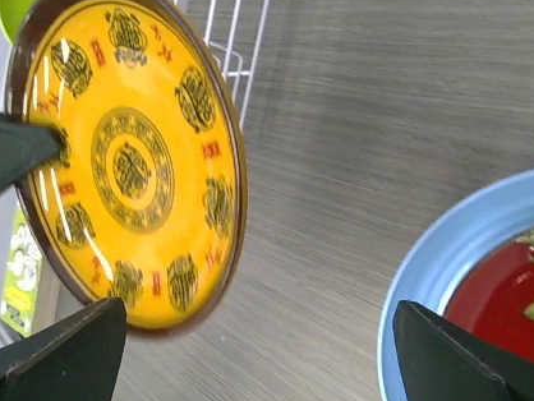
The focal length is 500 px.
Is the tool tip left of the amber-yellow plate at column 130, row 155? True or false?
false
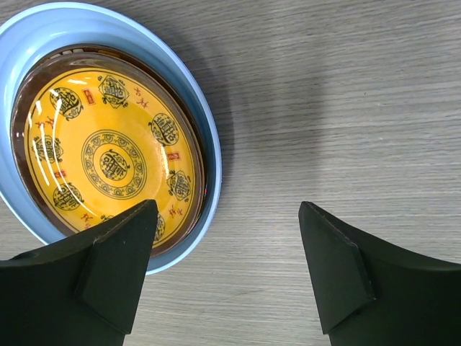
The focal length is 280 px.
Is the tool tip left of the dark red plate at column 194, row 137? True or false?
false
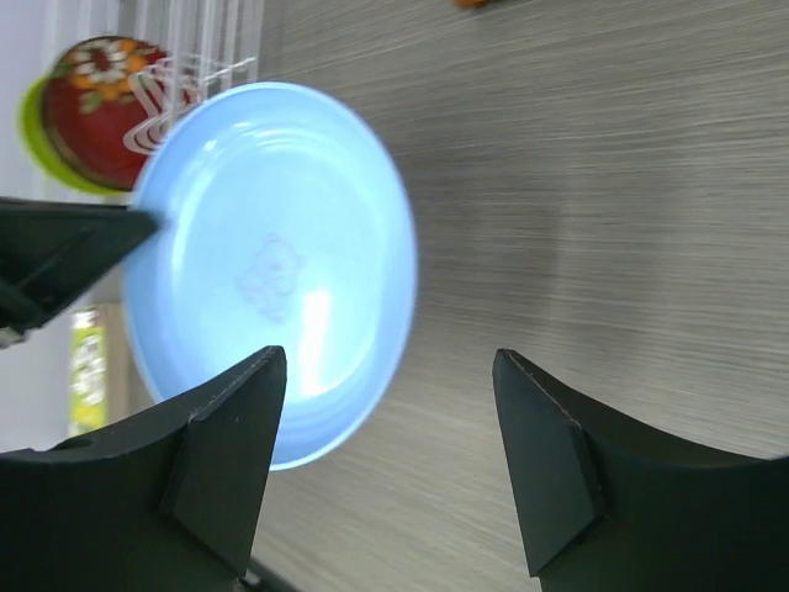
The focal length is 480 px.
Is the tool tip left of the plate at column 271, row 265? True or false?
false
